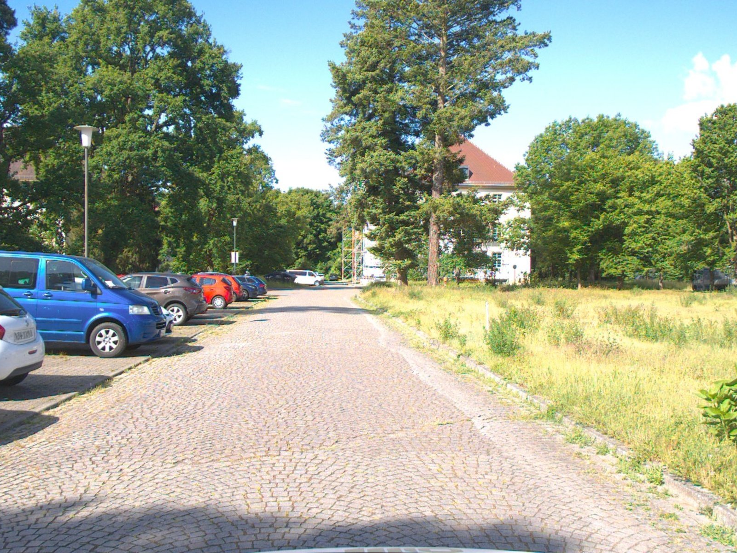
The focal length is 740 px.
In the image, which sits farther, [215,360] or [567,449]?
[215,360]

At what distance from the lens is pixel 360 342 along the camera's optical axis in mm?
17171

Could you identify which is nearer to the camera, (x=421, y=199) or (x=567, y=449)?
(x=567, y=449)

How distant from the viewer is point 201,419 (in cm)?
800

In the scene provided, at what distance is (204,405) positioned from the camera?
29.0 ft

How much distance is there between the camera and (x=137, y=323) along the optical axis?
574 inches

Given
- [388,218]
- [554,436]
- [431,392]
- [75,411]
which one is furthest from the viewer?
[388,218]

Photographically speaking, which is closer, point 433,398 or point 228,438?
point 228,438

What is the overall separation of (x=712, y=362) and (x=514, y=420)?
15.6ft

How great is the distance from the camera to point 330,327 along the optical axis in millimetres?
21395

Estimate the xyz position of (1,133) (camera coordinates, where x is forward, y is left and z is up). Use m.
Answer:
(50.47, 25.03, 9.28)

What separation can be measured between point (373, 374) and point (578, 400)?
3880mm

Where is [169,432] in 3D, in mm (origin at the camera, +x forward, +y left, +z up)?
(7306, 1957, -1454)

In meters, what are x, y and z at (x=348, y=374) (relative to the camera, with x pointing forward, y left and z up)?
(11.40, 0.31, -1.43)

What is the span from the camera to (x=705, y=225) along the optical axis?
46.2 meters

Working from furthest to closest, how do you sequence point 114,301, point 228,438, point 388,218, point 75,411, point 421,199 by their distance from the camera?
1. point 421,199
2. point 388,218
3. point 114,301
4. point 75,411
5. point 228,438

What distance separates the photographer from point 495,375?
1168 cm

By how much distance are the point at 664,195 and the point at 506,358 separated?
48.2 meters

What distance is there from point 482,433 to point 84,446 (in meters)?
3.80

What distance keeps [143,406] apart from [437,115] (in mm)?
44393

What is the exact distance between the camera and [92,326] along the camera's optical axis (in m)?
14.6

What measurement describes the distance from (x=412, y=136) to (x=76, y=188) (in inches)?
1059

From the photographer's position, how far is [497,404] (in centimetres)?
919
